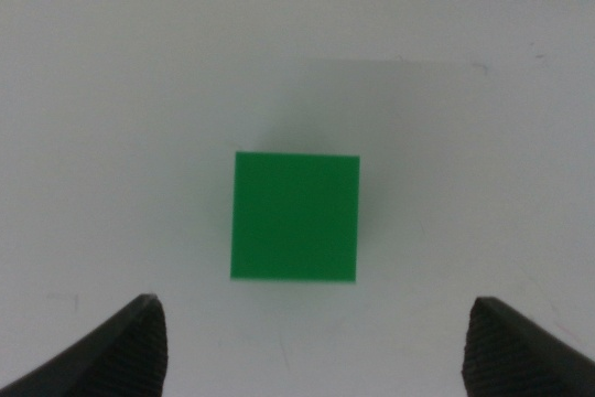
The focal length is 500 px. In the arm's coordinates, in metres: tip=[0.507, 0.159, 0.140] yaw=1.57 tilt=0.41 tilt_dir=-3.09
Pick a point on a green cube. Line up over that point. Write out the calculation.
Green cube: pixel (296, 216)
Spot straight below the gripper: (309, 288)
Offset right in the image ≈ -0.006 m
Offset up in the image ≈ 0.028 m
Image right, in the arm's axes = (cos(yaw), sin(yaw)) = (cos(1.57), sin(1.57)) = (0.001, 1.000)
Image up, in the arm's axes = (-sin(yaw), cos(yaw)) = (-1.000, 0.001)
Move = offset right × image right + offset up × image up = -0.006 × (0.001, 1.000) + 0.028 × (-1.000, 0.001) = (-0.028, -0.006) m
Goal = tip + move = (0.507, 0.159) + (-0.028, -0.006) = (0.479, 0.153) m
Length of the move = √((-0.028)² + (-0.006)²) = 0.029 m
Lined up to begin with (within 0.02 m)? 0.029 ≥ 0.02, so no
